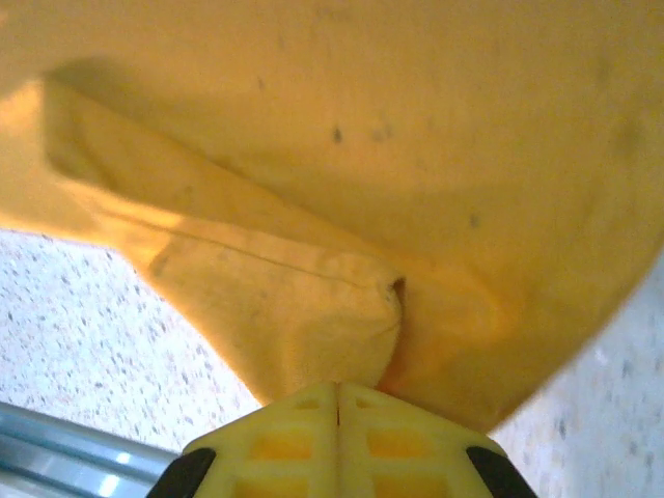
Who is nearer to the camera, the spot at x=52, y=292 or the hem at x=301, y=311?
hem at x=301, y=311
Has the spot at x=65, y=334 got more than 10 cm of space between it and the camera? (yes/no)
Yes
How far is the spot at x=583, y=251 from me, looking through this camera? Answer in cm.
12.6
